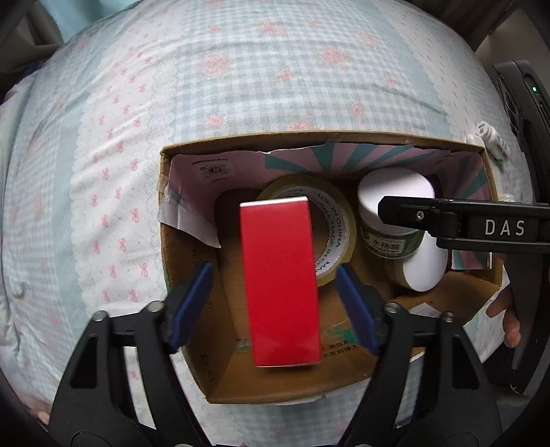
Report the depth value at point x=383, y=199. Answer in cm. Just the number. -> 12.8
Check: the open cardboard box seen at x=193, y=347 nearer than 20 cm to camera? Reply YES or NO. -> YES
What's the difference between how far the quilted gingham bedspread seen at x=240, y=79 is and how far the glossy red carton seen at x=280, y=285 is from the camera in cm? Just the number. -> 10.4
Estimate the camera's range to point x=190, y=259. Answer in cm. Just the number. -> 13.2
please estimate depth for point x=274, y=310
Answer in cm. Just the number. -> 12.0
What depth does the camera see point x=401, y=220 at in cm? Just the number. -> 11.4
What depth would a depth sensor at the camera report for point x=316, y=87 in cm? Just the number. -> 23.1
